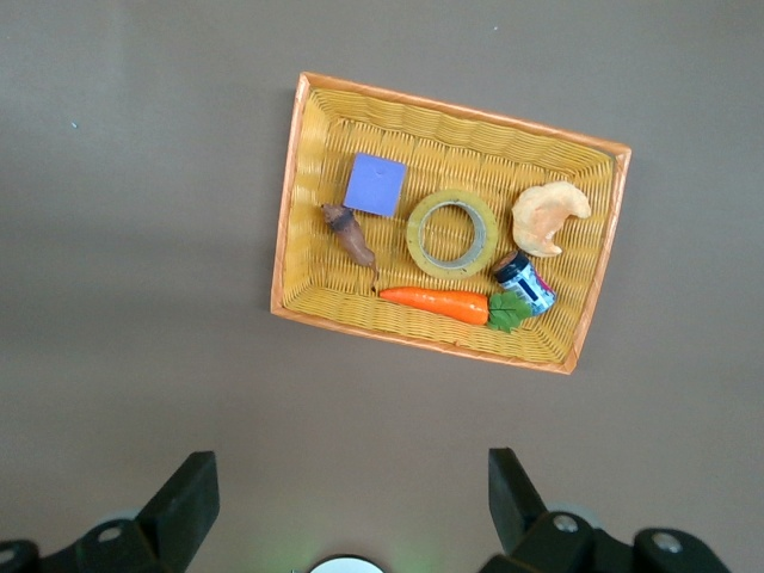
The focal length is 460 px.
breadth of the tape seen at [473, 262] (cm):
11.1
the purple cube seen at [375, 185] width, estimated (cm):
6.1
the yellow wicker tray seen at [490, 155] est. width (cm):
39.2
